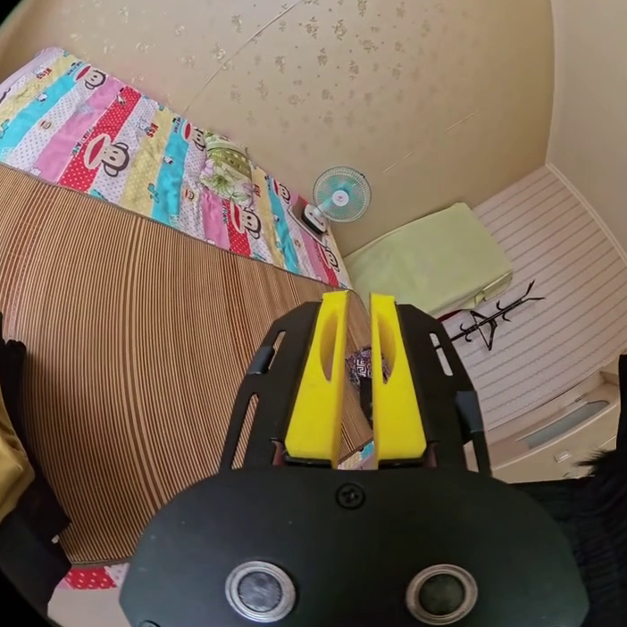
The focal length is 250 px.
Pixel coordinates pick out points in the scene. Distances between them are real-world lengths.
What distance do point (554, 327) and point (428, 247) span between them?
5.686ft

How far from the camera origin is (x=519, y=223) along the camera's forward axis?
2.22m

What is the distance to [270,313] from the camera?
99.6 cm

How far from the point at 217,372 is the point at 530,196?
144.77 inches

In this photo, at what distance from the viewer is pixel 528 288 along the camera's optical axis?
2.10 metres

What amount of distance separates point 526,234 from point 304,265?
273.1 centimetres

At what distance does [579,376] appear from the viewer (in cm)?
166.6

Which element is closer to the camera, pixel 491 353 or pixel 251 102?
pixel 251 102

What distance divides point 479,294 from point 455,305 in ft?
1.01

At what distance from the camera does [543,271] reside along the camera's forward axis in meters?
2.02

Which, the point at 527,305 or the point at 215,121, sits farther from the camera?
the point at 527,305

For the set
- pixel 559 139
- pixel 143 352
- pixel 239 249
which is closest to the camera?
pixel 143 352

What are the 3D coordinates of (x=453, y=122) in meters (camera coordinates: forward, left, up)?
(1.440, -1.055, 1.550)

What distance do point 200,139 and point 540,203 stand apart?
3578mm

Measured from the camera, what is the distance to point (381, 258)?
263.9cm

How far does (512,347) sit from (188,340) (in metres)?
2.96

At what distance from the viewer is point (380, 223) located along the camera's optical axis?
242.6 centimetres

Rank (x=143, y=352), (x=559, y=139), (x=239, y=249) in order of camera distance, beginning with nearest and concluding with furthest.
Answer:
(x=143, y=352)
(x=239, y=249)
(x=559, y=139)

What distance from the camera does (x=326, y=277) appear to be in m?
1.53

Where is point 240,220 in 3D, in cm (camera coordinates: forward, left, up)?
(113.9, 35.9, 43.4)

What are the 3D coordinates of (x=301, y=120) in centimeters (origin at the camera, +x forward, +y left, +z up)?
(128.2, 12.8, 117.7)

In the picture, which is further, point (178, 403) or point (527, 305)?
point (527, 305)

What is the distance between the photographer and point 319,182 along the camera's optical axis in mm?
1542
